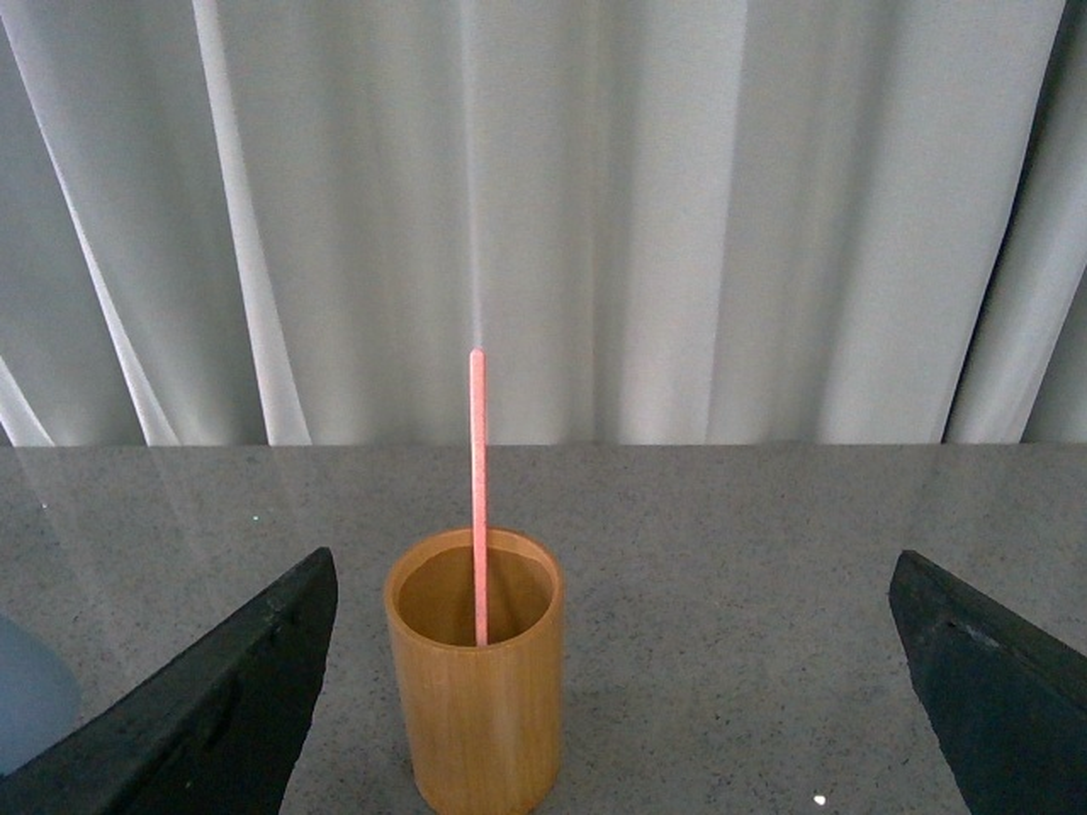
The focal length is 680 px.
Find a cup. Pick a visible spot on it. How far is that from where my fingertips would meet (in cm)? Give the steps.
Where the fingertips would meet: pixel (596, 567), depth ~ 10.0 cm
Cup: pixel (481, 705), depth ~ 29.3 cm
Ahead = object depth - fingertip depth = 29.3 - 10.0 = 19.3 cm
Right of the fingertips ~ -3.5 cm
Down from the fingertips ~ 10.4 cm
Distance = sqrt(ahead**2 + right**2 + down**2) = sqrt(19.3**2 + (-3.5)**2 + 10.4**2) = 22.2 cm
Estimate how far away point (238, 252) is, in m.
0.541
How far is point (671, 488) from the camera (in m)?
0.596
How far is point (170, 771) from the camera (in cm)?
6.3
